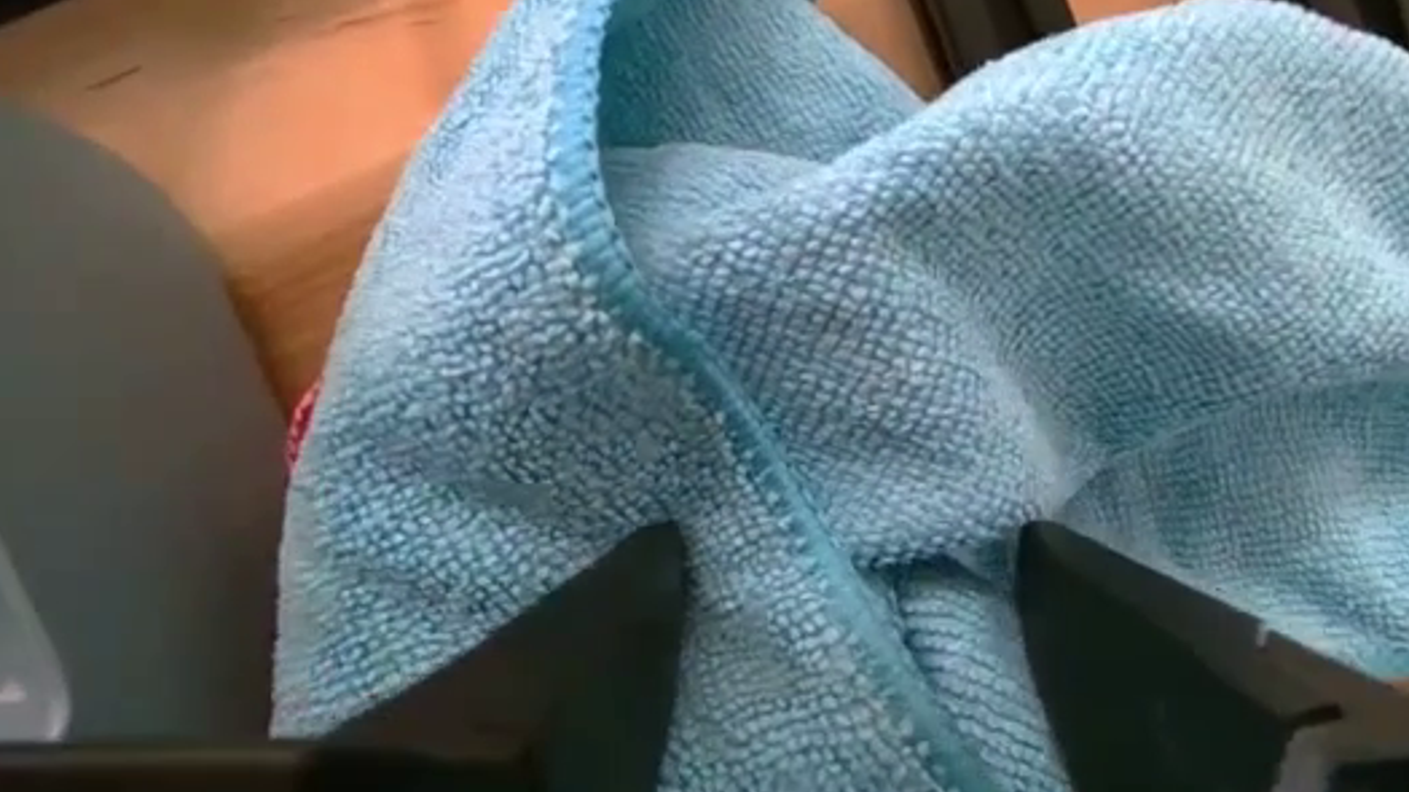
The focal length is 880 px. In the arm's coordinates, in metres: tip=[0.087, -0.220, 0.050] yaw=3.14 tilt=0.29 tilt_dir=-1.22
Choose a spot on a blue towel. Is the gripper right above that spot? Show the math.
Blue towel: at (1174, 296)
Spot straight below the gripper: (865, 558)
Gap right in the image ~ 0.038 m
Gap up in the image ~ 0.032 m
Image right, in the arm's axes = (cos(yaw), sin(yaw)) = (cos(3.14), sin(3.14)) = (-1.000, 0.002)
Image up, in the arm's axes = (-sin(yaw), cos(yaw)) = (-0.002, -1.000)
Move = gap right * image right + gap up * image up = 0.038 * (-1.000, 0.002) + 0.032 * (-0.002, -1.000) = (-0.038, -0.032) m
Target = tip + move = (0.087, -0.220) + (-0.038, -0.032) = (0.049, -0.252) m
Distance to move = sqrt((-0.038)**2 + (-0.032)**2) = 0.050 m
Lined up (within 0.02 m)? 0.050 >= 0.02, so no
